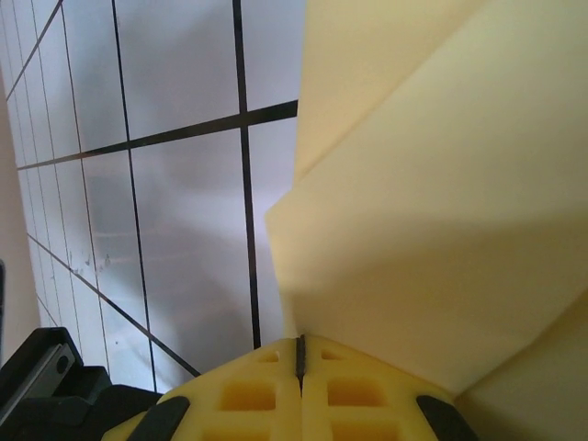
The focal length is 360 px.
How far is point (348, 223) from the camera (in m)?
0.081
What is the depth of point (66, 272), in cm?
35.4
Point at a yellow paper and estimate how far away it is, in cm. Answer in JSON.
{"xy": [429, 245], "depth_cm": 6.8}
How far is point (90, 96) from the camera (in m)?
0.217
